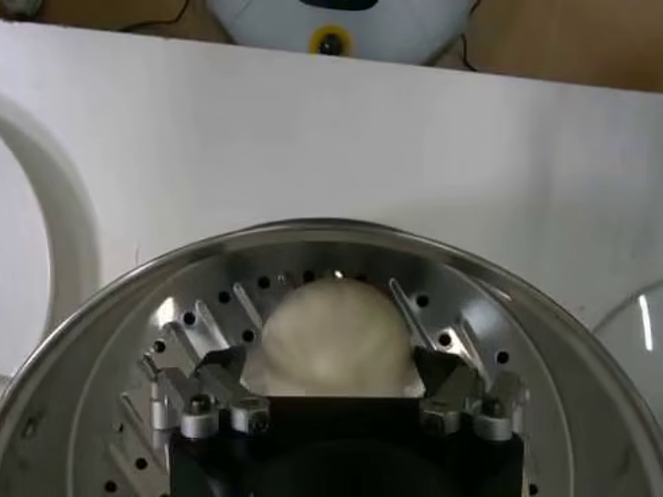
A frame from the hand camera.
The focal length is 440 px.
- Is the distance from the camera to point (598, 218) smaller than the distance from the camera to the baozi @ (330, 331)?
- No
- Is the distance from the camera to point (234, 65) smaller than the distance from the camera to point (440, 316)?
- No
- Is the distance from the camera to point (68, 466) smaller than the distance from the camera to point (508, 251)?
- Yes
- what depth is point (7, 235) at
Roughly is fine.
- The camera is 36 cm from point (7, 235).
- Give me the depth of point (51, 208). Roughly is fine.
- It's 37 cm away.
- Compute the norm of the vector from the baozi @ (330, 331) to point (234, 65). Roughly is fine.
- Around 27 cm, point to point.
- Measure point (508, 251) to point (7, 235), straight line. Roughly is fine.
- Straight line: 43 cm.
